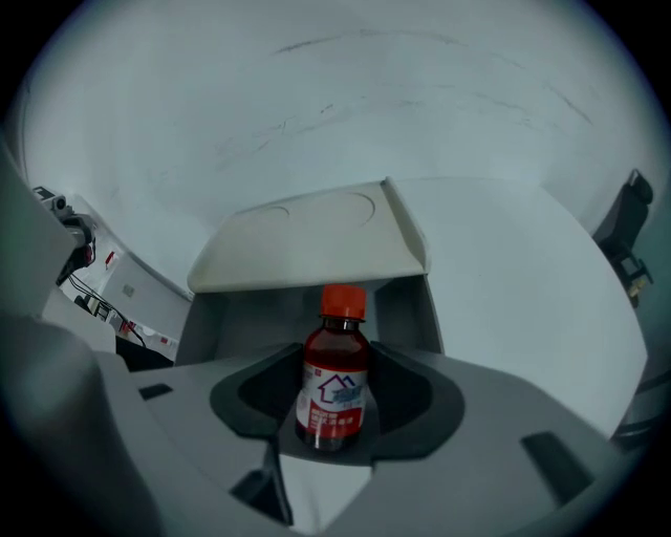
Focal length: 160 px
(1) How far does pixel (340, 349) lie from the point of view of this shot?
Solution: about 8.7 centimetres
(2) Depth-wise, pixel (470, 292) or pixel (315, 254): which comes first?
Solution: pixel (315, 254)
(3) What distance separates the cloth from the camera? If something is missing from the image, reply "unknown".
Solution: unknown
